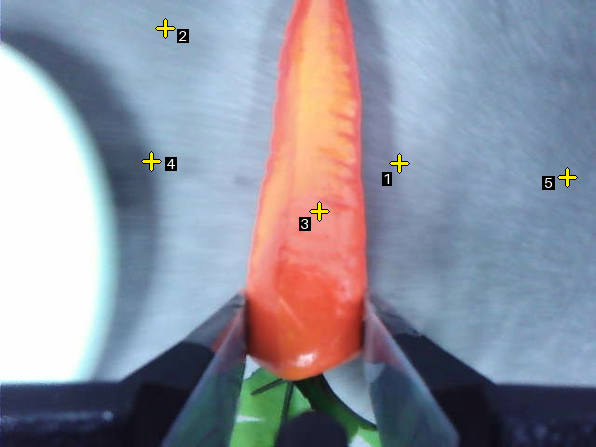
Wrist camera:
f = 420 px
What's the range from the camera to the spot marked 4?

~18.8 cm

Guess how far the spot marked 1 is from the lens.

~16.4 cm

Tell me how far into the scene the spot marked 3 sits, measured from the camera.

~12.6 cm

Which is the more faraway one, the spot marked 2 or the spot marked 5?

the spot marked 2

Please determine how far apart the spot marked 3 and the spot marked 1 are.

~5.4 cm

